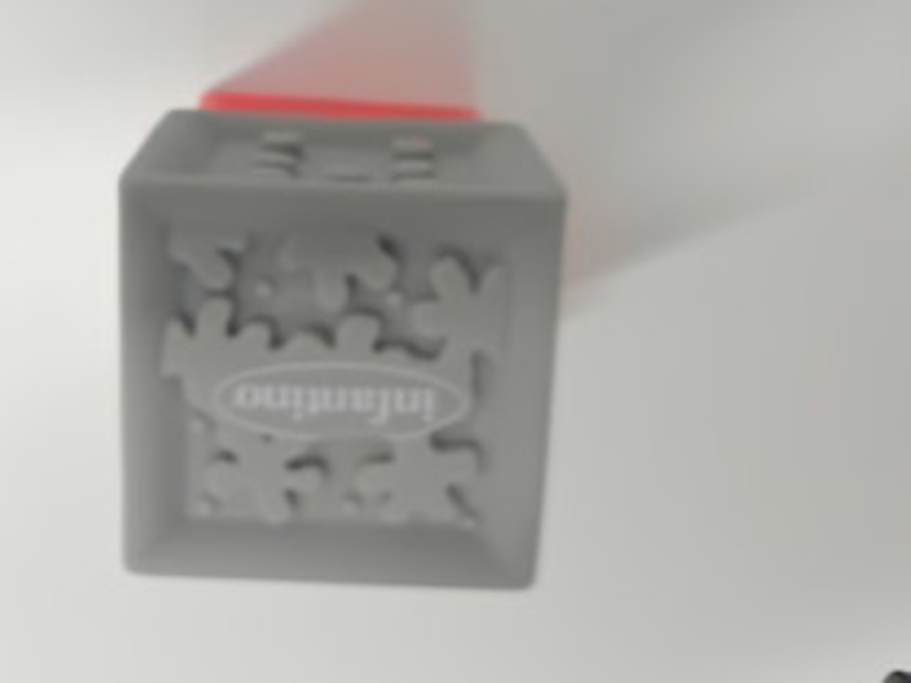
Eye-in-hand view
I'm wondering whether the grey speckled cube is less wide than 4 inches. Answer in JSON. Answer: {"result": true}
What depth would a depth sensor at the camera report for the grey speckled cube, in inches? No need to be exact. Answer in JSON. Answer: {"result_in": 7}
